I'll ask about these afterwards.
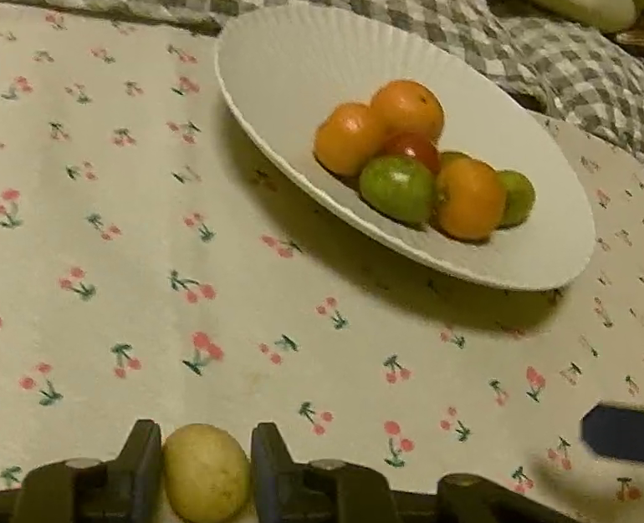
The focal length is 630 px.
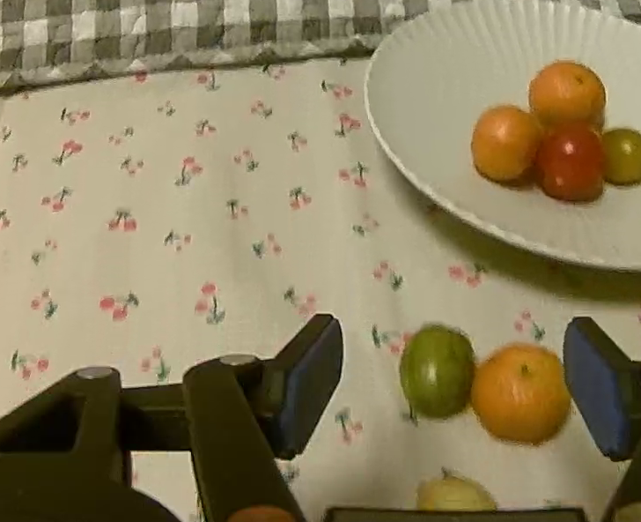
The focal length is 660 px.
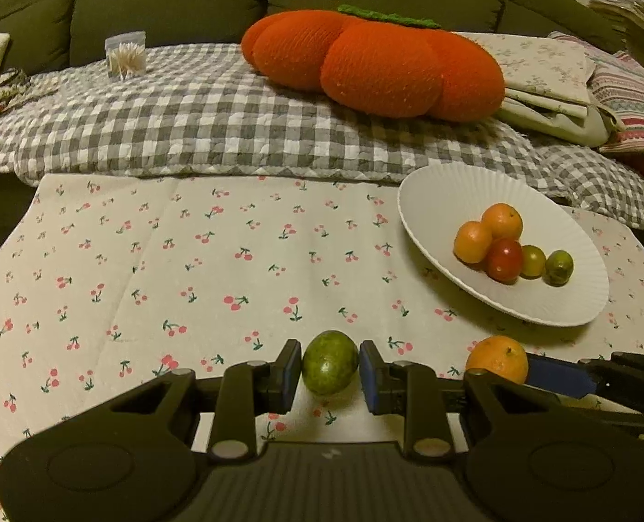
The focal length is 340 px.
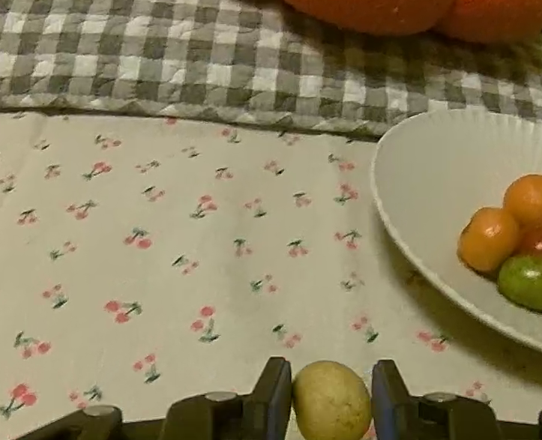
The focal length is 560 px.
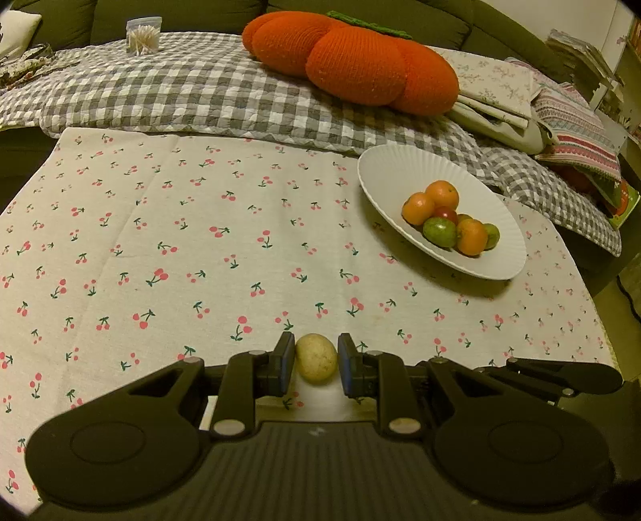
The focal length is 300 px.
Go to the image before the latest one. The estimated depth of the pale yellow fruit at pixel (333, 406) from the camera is 5.6 inches.
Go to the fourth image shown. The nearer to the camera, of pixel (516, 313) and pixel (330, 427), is pixel (330, 427).
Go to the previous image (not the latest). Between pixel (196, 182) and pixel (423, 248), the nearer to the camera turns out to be pixel (423, 248).
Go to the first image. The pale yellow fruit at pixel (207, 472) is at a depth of 6.1 inches.
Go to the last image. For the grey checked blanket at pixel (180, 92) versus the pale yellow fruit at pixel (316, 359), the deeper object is the grey checked blanket.
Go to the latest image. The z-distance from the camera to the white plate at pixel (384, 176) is 12.3 inches.
